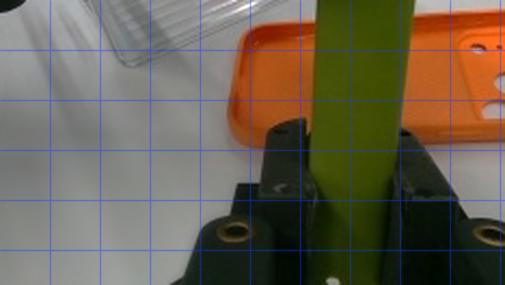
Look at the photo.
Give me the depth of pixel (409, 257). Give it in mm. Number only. 70
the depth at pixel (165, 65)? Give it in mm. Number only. 247
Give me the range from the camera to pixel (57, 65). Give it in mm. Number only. 259
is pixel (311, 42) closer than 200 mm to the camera No
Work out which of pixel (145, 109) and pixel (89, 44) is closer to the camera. pixel (145, 109)
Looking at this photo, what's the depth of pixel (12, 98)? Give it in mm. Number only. 248
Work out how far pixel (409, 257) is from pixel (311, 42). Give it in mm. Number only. 183
